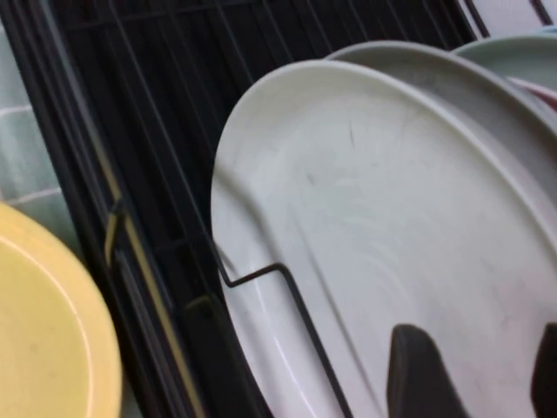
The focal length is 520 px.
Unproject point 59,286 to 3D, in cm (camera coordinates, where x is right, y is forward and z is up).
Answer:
(-10.8, 27.0, -3.7)

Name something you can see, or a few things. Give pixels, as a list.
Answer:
- plate (374,218)

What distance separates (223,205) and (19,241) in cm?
10.8

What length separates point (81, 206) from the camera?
0.28 meters

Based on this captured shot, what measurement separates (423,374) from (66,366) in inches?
8.71

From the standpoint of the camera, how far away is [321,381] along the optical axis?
0.796 feet

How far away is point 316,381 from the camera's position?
244 millimetres

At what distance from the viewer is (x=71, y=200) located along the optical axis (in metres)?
0.29

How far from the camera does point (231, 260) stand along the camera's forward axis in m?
0.26

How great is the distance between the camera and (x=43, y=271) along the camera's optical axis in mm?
270

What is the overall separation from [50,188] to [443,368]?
10.53 inches

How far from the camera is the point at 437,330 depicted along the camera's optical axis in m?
0.17

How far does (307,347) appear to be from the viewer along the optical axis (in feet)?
0.81

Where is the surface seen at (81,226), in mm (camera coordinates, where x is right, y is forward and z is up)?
(-103, 288, -6)
